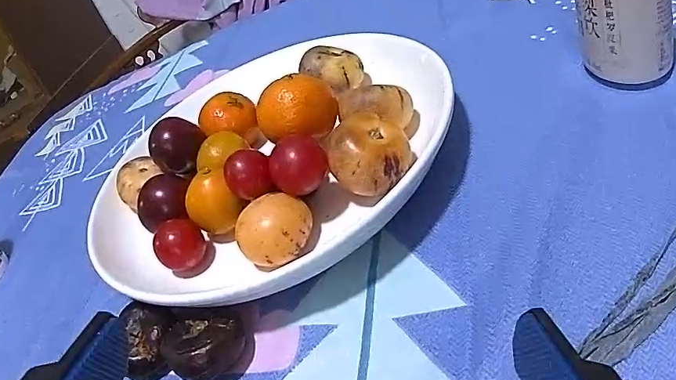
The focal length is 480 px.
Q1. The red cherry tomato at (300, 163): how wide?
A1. 1.2 in

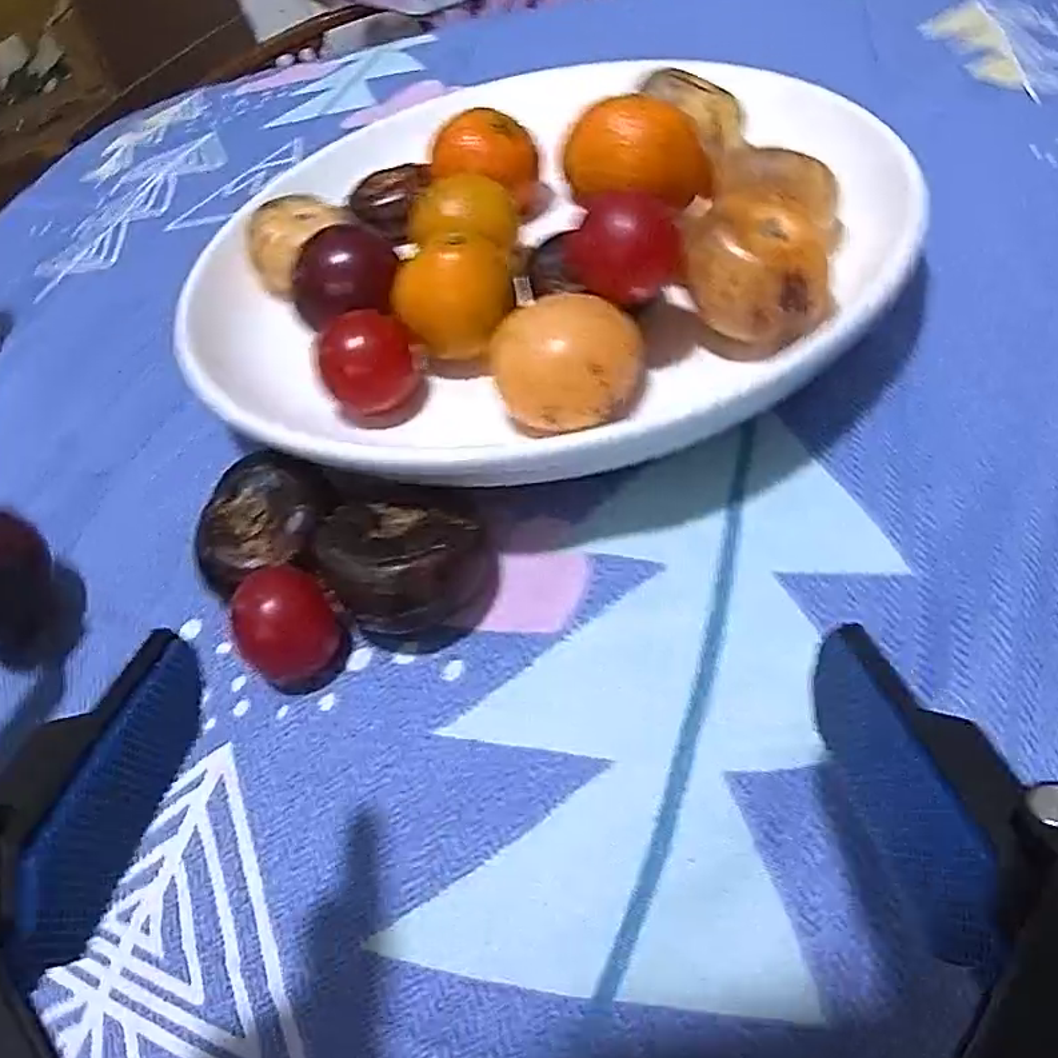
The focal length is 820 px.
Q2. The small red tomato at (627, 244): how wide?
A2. 1.1 in

